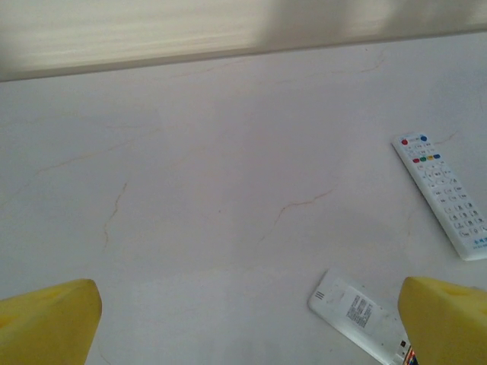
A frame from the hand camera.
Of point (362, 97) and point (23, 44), point (362, 97) is lower.
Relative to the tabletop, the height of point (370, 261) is 0.0 in.
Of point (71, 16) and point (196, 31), point (71, 16) is higher.
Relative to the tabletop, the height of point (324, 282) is 0.6 in.
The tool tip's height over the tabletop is 9.9 in.
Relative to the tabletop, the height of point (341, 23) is 1.1 in.
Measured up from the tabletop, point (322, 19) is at 1.5 in.
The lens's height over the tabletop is 13.8 in.
